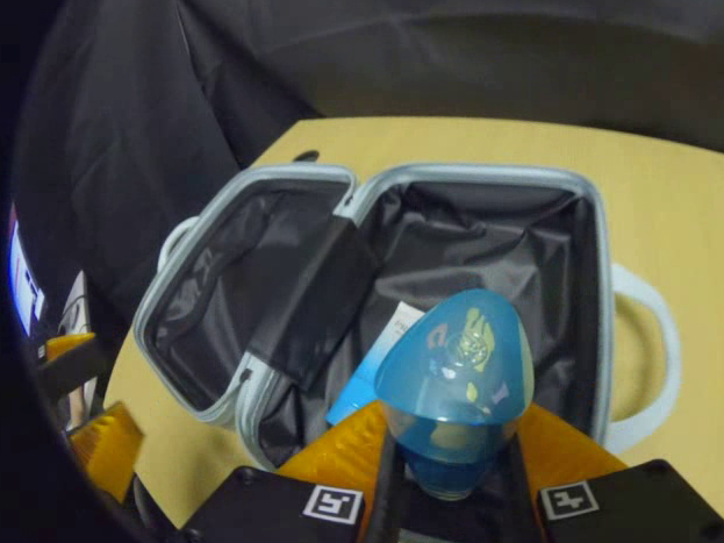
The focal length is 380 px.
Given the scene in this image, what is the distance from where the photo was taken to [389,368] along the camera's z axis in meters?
0.10

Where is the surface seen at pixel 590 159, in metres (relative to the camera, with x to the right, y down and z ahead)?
(0.319, -0.177, 0.420)

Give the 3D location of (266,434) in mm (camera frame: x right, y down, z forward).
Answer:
(-91, 160, 284)

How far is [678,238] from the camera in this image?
299mm

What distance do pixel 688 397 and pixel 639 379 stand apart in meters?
0.05

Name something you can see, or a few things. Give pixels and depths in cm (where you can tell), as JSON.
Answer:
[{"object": "white carry handle", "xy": [650, 361], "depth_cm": 24.0}, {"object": "suitcase", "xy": [470, 171], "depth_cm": 34.3}, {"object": "tube", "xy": [373, 361]}, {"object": "bottle", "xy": [453, 378], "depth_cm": 8.4}]

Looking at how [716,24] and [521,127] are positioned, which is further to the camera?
[521,127]

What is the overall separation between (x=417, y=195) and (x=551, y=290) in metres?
0.18

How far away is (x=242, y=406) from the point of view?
28.2 cm

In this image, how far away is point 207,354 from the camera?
1.187 feet

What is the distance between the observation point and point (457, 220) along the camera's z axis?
0.38 meters

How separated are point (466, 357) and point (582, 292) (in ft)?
0.76

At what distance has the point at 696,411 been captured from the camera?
0.630ft

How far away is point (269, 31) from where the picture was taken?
61.2 centimetres

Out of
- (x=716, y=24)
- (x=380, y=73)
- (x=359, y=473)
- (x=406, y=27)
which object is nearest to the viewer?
(x=359, y=473)

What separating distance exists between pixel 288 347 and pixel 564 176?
0.30m

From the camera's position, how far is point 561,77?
0.42m

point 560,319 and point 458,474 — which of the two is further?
point 560,319
